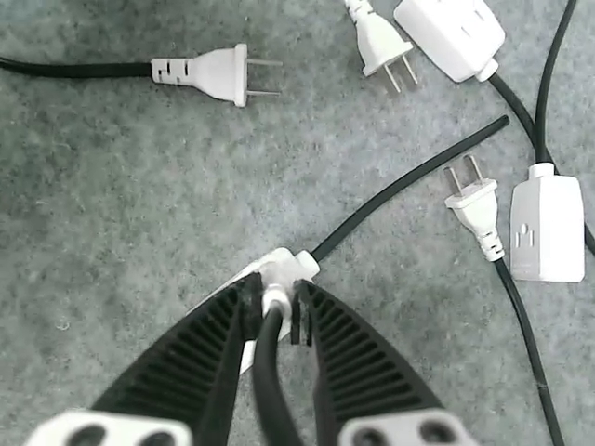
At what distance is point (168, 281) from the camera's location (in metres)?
0.171

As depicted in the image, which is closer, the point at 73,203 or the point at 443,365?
the point at 73,203

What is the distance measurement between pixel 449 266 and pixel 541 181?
0.058m

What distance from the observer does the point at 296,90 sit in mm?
192

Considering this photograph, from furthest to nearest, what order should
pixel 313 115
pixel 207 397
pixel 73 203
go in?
pixel 313 115 > pixel 73 203 > pixel 207 397

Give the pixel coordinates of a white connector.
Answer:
(284,265)

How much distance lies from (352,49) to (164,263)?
5.18 inches

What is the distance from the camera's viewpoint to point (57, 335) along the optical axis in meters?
0.159

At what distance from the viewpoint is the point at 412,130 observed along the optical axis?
20.7cm

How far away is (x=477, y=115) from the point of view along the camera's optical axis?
218 millimetres

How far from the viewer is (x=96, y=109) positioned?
0.553ft

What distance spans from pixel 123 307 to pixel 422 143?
0.155 meters

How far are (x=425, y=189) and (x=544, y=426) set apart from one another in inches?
5.37

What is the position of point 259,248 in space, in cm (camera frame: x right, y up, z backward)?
(-2.1, -1.1, -18.2)

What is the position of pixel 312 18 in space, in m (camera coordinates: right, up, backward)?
(0.003, 0.096, -0.197)

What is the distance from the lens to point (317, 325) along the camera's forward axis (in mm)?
110

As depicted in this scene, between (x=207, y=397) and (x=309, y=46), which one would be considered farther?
(x=309, y=46)

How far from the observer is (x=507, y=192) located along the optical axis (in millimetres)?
219
